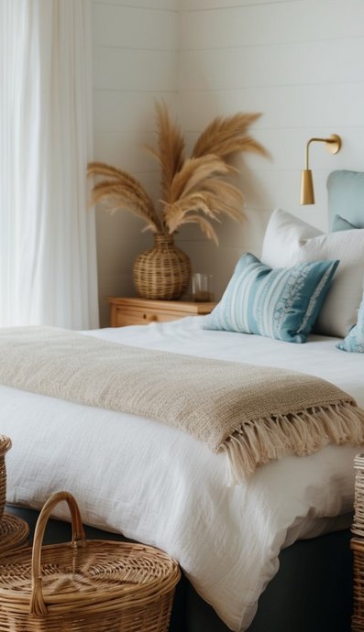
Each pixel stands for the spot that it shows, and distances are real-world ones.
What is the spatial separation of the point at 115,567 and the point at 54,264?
2.38 metres

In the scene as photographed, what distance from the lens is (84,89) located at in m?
4.96

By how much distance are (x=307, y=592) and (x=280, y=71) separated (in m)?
2.76

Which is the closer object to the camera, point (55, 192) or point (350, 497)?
point (350, 497)

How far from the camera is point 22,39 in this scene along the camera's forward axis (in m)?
4.76

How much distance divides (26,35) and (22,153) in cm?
48

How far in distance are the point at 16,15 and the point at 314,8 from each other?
122cm

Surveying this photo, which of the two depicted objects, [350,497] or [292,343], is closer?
[350,497]

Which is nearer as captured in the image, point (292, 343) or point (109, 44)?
point (292, 343)

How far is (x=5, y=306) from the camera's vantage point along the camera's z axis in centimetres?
488

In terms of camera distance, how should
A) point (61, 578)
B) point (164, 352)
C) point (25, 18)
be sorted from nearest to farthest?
point (61, 578) < point (164, 352) < point (25, 18)

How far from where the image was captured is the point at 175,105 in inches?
215

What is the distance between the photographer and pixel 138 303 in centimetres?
506

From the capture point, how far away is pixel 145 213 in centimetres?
507

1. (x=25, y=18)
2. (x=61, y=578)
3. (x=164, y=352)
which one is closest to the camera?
(x=61, y=578)

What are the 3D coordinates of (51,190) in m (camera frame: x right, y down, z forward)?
(-0.54, -0.52, 4.86)

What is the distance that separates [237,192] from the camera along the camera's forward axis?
4.95 metres

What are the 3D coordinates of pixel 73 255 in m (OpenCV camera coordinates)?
(-0.46, -0.26, 4.96)

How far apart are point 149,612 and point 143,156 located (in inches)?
122

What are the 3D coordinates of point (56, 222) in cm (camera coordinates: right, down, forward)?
(-52, -39, 488)

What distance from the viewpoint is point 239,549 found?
2.65 metres

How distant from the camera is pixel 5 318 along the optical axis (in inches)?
192

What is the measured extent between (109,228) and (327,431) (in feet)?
8.63
